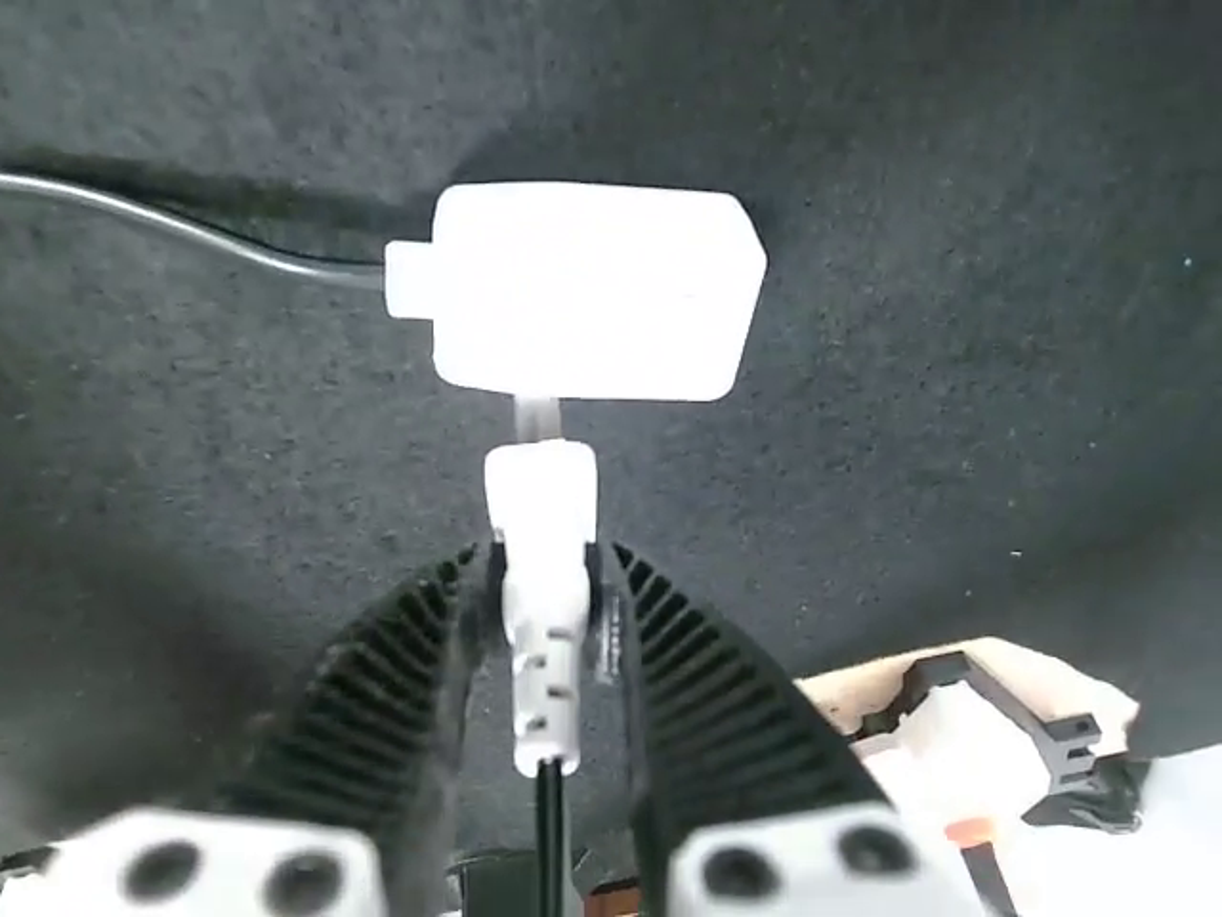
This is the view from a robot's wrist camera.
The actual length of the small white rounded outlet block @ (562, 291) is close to 0.058 m.
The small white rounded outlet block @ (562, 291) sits 0.128 m from the camera.
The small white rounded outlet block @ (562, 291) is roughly 0.033 m across.
